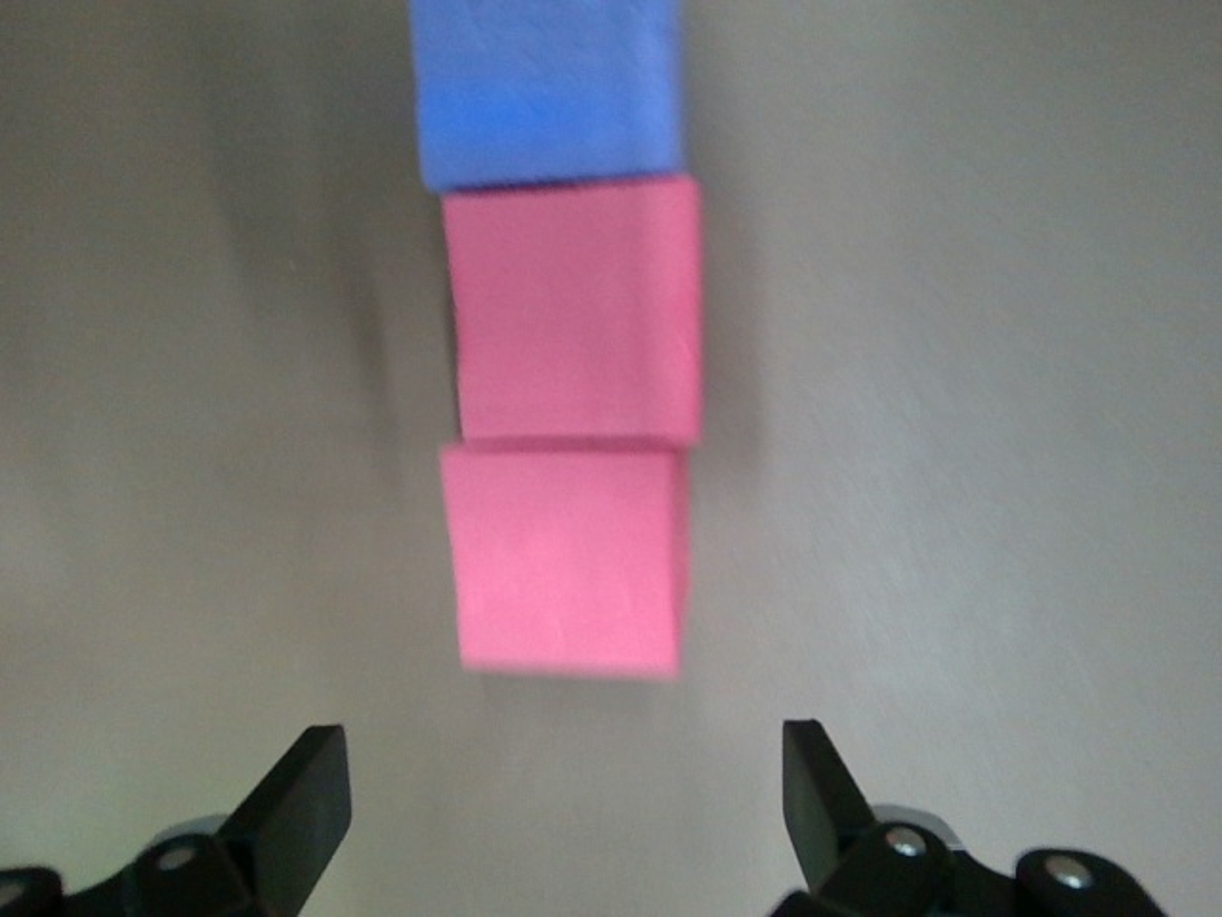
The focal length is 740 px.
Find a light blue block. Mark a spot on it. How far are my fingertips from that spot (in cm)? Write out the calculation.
Where the fingertips would meet: pixel (566, 730), depth ≈ 16.4 cm
Light blue block: pixel (537, 90), depth ≈ 15.2 cm
Forward = object depth − fingertip depth = 15.2 − 16.4 = -1.2 cm
Right of the fingertips ≈ -0.5 cm
Down from the fingertips ≈ -13.6 cm
Distance = √(forward² + right² + down²) = √((-1.2)² + (-0.5)² + (-13.6)²) = 13.7 cm
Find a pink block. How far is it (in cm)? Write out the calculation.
Position in the image: (575, 277)
Opposite edges: (570, 186), (575, 436)
Apparent size = √((575 − 570)² + (436 − 186)²) = 250 px
Real size ≈ 5.5 cm
Distance = focal length × real size / apparent size = 740 × 5.5 / 250 = 16.3 cm
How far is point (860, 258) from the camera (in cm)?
21.3
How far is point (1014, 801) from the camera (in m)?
0.249
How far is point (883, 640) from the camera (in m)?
0.241
